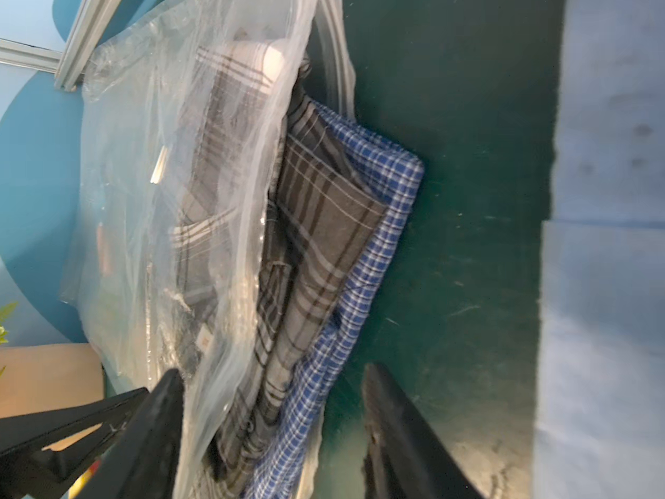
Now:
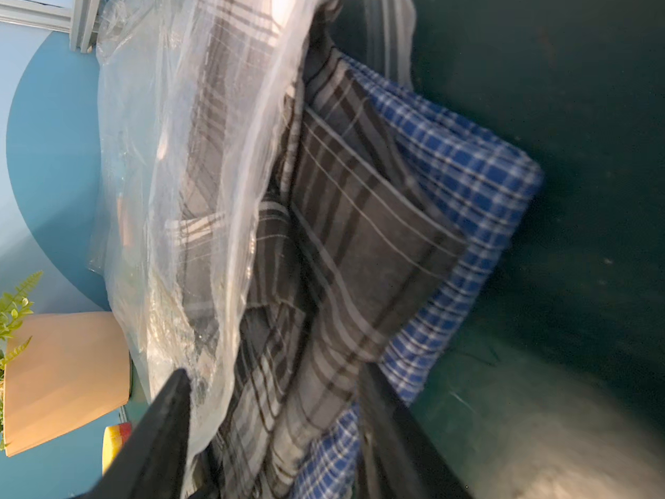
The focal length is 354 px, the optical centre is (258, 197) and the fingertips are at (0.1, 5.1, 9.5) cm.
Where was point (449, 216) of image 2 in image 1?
[376, 194]
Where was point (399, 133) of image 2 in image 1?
[347, 147]
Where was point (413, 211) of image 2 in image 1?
[356, 190]
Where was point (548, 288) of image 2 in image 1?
[433, 235]
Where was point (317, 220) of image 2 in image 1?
[297, 207]
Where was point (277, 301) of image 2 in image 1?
[270, 264]
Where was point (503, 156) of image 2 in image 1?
[404, 158]
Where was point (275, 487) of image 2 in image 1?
[267, 414]
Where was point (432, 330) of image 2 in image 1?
[371, 269]
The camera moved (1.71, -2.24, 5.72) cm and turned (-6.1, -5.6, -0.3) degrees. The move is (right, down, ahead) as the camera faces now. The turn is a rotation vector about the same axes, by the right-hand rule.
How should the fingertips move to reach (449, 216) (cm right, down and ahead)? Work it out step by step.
Match in image 1: (376, 194)
Lens distortion: small
Corrected for the turn = (376, 194) rotated by (6.1, 5.6, 0.3) degrees = (417, 156)
Parallax in y = 156 - 216 = -60 px
Pixels from centre = 156 - 197 = -41 px
Depth = (focal length * move down - pixels from centre * move ahead) / parallax = (354 * (-2.24) - (-41) * 5.72) / (-60) = (-792.96 - (-234.52)) / (-60) = -558.44 / (-60) = 9.3 cm
Right of the camera = (x - centre x) * depth / focal length = (449 - 258) * 9.3 / 354 = 5.0 cm
Down from the camera = (y - centre y) * depth / focal length = (216 - 197) * 9.3 / 354 = 0.5 cm
From the fingertips = (right, down, depth) - fingertips = (5.0, 0.5, 9.3) - (0.1, 5.1, 9.5) = (4.9, -4.6, -0.2) cm
Between the fingers? no
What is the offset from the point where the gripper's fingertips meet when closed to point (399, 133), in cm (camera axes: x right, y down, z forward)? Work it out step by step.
Match in image 1: (347, 147)
Lens distortion: small
Corrected for the turn = (347, 147) rotated by (6.1, 5.6, 0.3) degrees = (388, 106)
Parallax in y = 106 - 133 = -27 px
Pixels from centre = 106 - 197 = -91 px
Depth = (focal length * move down - pixels from centre * move ahead) / parallax = (354 * (-2.24) - (-91) * 5.72) / (-27) = (-792.96 - (-520.52)) / (-27) = -272.44 / (-27) = 10.1 cm
Right of the camera = (x - centre x) * depth / focal length = (399 - 258) * 10.1 / 354 = 4.0 cm
Down from the camera = (y - centre y) * depth / focal length = (133 - 197) * 10.1 / 354 = -1.8 cm
From the fingertips = (right, down, depth) - fingertips = (4.0, -1.8, 10.1) - (0.1, 5.1, 9.5) = (3.9, -6.9, 0.6) cm
Between the fingers? no
